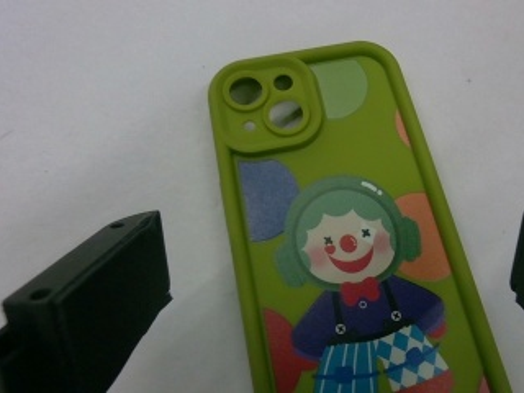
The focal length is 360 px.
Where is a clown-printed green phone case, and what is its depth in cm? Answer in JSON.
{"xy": [365, 320], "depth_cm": 11.1}
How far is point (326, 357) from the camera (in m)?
0.11
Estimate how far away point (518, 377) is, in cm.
11.5
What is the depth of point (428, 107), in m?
0.15
